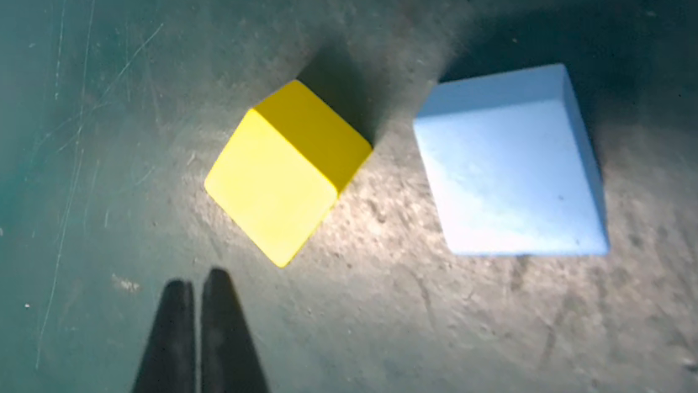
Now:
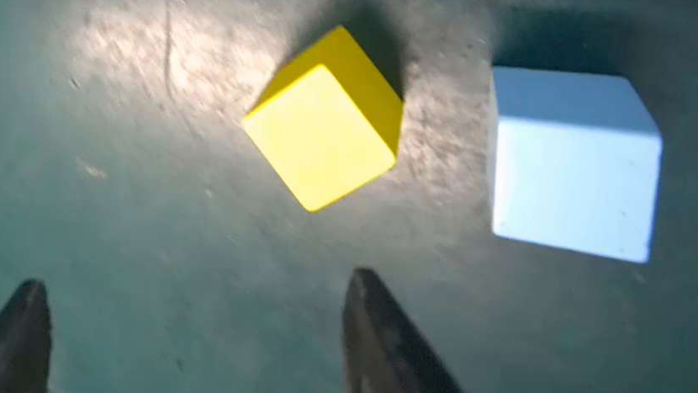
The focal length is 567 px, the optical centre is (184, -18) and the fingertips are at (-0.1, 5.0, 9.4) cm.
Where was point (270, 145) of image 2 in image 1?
[232, 208]
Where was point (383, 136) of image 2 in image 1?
[326, 171]
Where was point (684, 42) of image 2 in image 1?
[604, 12]
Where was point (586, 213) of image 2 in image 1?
[525, 205]
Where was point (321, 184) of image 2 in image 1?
[283, 236]
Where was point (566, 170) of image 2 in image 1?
[492, 161]
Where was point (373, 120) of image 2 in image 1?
[315, 157]
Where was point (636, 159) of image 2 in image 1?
[552, 131]
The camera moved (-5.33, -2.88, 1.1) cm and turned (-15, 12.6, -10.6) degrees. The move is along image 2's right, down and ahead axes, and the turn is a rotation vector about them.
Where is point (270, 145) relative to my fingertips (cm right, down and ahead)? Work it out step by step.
Same point in image 1: (232, 208)
Lens distortion: small
Without the rotation = (232, 208) rotated by (15, -12.6, 10.6) degrees = (81, 44)
Disparity in x = 81 - 270 = -189 px
Pixels from centre = 81 - 184 = -103 px
Depth = (focal length · move right - pixels from centre · move ahead) / disparity = (567 · (-5.33) - (-103) · 1.1) / (-189) = (-3022.11 - (-113.3)) / (-189) = -2908.81 / (-189) = 15.4 cm
Right of the camera ≈ 2.3 cm
Down from the camera ≈ 4.1 cm
Offset = (right, down, depth) - fingertips = (2.3, 4.1, 15.4) - (-0.1, 5.0, 9.4) = (2.4, -0.9, 6.0) cm
If I closed now, would that point be between the fingertips? no
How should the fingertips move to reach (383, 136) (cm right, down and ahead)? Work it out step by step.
Same point in image 1: (326, 171)
Lens distortion: small
Without the rotation = (326, 171) rotated by (15, -12.6, 10.6) degrees = (174, 24)
Disparity in x = 174 - 383 = -209 px
Pixels from centre = 174 - 184 = -10 px
Depth = (focal length · move right - pixels from centre · move ahead) / disparity = (567 · (-5.33) - (-10) · 1.1) / (-209) = (-3022.11 - (-11)) / (-209) = -3011.11 / (-209) = 14.4 cm
Right of the camera ≈ 5.1 cm
Down from the camera ≈ 3.7 cm
Offset = (right, down, depth) - fingertips = (5.1, 3.7, 14.4) - (-0.1, 5.0, 9.4) = (5.2, -1.3, 5.0) cm
If I closed now, would that point be between the fingertips? no
